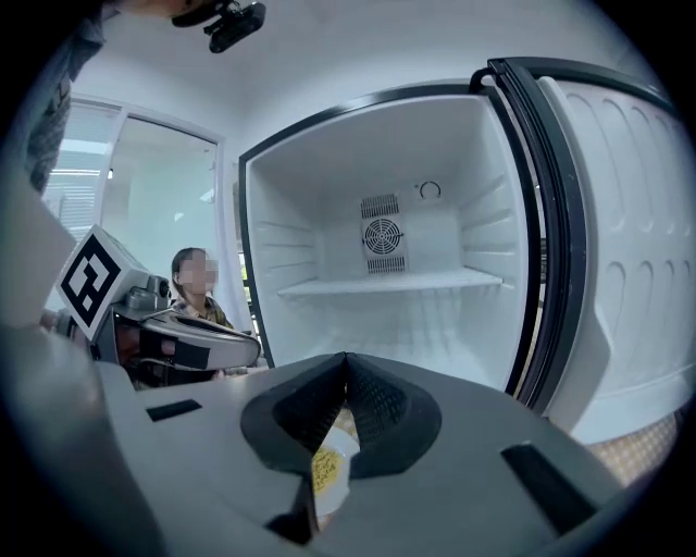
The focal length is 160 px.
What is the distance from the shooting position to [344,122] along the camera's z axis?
6.91 inches

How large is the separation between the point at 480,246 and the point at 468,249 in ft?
0.178

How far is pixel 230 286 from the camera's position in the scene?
126.0cm

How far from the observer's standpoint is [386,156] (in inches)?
10.23

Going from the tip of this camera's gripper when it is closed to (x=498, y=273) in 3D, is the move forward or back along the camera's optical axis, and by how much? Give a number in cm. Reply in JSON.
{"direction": "forward", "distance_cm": 7.1}

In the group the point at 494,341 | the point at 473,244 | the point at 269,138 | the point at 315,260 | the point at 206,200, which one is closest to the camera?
the point at 494,341

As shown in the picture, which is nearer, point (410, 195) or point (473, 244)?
point (473, 244)

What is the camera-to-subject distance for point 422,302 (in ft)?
1.207

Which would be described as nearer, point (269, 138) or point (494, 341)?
point (494, 341)

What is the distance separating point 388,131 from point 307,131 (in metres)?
0.119

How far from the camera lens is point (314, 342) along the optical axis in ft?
1.259

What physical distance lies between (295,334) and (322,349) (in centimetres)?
9.1

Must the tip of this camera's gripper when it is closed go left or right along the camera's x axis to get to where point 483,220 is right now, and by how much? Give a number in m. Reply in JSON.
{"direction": "right", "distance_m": 0.213}

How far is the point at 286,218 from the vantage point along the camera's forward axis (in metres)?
0.319

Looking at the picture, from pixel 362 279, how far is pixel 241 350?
29.9cm

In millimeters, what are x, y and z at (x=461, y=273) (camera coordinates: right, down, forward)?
(198, 0, 253)

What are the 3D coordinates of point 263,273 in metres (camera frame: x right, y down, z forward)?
(-0.145, 0.000, 0.262)

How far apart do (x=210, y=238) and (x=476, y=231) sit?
166.3 cm

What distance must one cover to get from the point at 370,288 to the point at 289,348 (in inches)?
8.40

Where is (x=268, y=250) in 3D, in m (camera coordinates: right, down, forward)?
(-0.143, -0.041, 0.273)

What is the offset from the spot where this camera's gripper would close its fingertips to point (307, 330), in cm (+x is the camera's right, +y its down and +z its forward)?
(-8.8, 7.8, 25.6)

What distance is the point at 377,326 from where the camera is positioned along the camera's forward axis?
0.409 meters

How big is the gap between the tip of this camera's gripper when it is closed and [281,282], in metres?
0.231

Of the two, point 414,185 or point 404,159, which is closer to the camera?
point 404,159

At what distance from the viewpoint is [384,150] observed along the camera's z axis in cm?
24.2

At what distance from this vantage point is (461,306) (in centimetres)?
32.8

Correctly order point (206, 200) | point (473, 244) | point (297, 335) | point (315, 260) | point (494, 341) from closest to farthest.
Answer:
point (494, 341) < point (473, 244) < point (297, 335) < point (315, 260) < point (206, 200)
